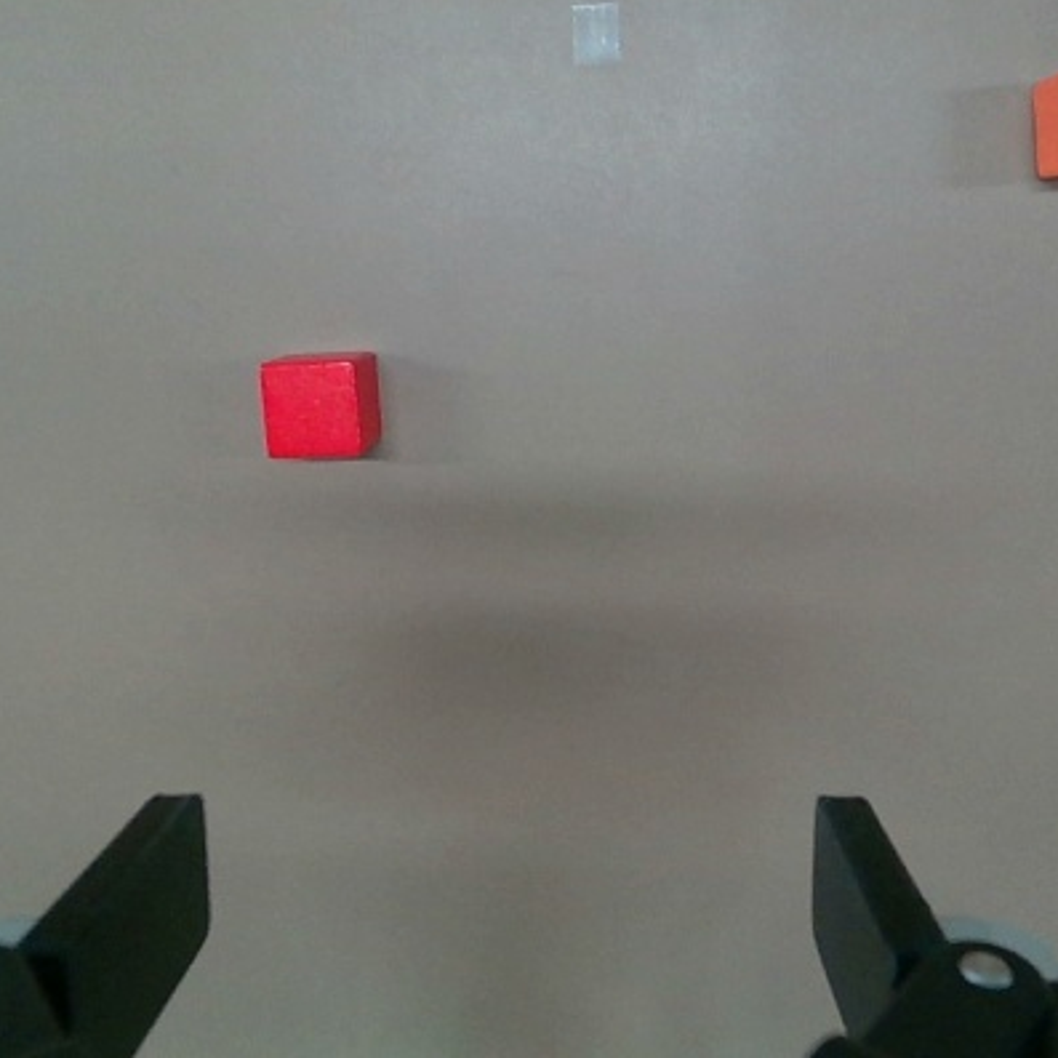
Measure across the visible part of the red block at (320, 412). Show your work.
Physical size ≈ 5.1 cm
Edge pixels: (318, 354), (323, 456)
Apparent size = √((323 - 318)² + (456 - 354)²) = 102 px
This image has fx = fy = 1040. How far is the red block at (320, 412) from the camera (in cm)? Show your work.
Distance = focal length × physical size / apparent size = 1040 × 5.1 / 102 = 52.0 cm
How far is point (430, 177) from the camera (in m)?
0.548
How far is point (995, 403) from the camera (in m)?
0.560
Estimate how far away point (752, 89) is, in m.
0.536
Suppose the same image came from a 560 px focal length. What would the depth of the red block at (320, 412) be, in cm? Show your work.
Distance = focal length × physical size / apparent size = 560 × 5.1 / 102 = 28.0 cm
